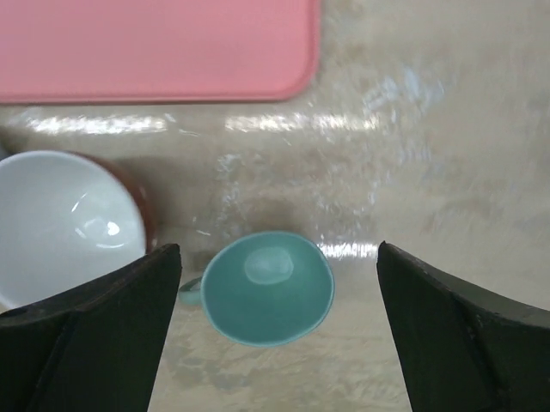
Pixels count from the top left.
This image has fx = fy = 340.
Input: Let me know whether the point at (163, 299) is farther from the camera than 7 cm.
Output: Yes.
Input: I'm checking: the point at (389, 314) further than 20 cm from the camera?
Output: No.
Input: Range to the point at (409, 56)?
Output: 27.1 cm.
